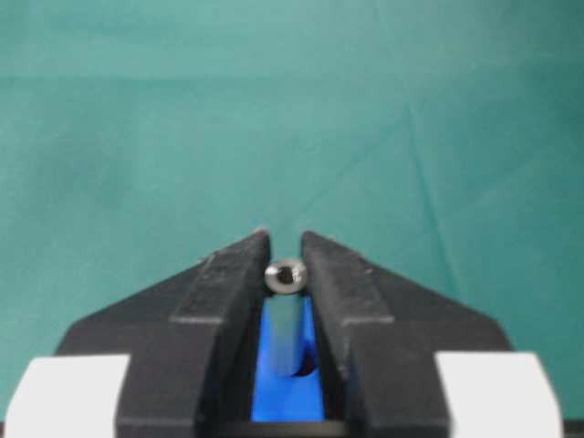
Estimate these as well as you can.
> Estimate the camera's range to the point at column 235, row 89.
[1] 0.312 meters
[2] 0.544 meters
[3] 0.947 meters
1
> What is the distance between the point at column 235, row 89 and the point at column 304, row 132, measured point to point?
[1] 0.131 meters
[2] 0.044 meters
[3] 0.026 meters
[4] 0.076 meters
2
> Between the point at column 119, row 338 and the point at column 421, row 346, how far is it?
[1] 0.066 meters
[2] 0.024 meters
[3] 0.014 meters
[4] 0.039 meters
4
